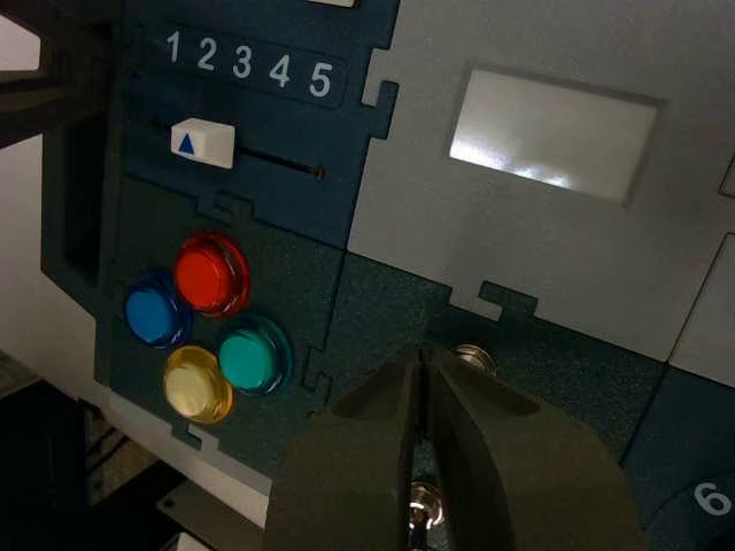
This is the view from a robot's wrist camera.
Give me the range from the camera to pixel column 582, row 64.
That's 4.8 inches.
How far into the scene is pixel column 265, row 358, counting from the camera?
Approximately 6.9 inches.
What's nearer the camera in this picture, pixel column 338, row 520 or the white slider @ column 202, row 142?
That would be pixel column 338, row 520.
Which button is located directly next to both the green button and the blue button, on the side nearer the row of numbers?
The red button
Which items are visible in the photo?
The photo shows a panel with four coloured buttons, a slider with a numbered scale, a blank rectangular display, metal sockets and dark gripper fingers.
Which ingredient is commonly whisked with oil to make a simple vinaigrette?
Vinegar
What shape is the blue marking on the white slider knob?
Triangle
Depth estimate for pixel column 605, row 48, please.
Looks like 4.7 inches.
